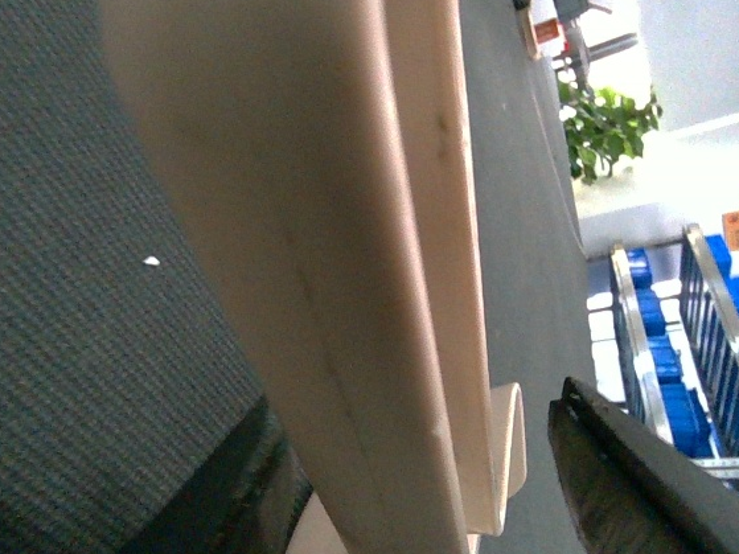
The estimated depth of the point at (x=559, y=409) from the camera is 9.6 cm.
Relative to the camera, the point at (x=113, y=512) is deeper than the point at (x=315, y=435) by 4.2 cm.
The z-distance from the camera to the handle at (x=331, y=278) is 5.4 cm.
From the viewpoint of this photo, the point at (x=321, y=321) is 5.8 cm away.
